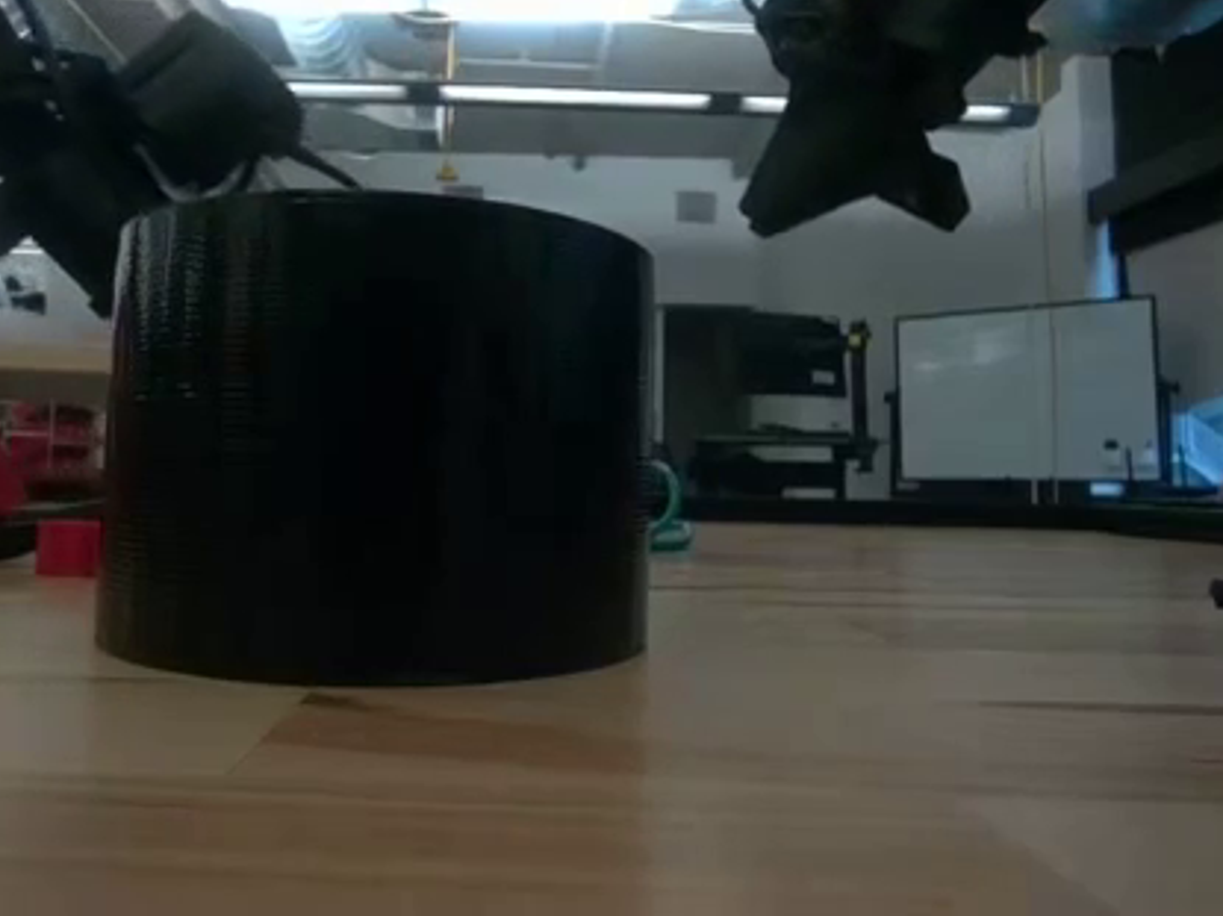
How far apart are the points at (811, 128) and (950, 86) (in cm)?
6.2
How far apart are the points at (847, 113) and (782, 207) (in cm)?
5.4
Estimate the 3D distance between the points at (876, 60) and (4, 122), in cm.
37.3
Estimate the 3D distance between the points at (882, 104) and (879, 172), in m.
0.039
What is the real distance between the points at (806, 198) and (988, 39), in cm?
10.1
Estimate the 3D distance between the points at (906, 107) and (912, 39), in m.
0.032
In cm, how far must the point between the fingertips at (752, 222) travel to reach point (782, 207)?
1.6
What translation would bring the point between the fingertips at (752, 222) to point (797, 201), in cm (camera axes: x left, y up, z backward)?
-2.1, 1.0, 0.0
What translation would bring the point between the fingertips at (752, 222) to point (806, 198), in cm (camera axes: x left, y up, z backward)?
-2.5, 1.1, 0.1
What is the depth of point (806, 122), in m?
0.436
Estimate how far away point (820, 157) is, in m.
0.424
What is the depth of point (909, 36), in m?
0.419
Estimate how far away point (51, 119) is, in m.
0.453
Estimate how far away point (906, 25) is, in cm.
42.0
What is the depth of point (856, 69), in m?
0.404
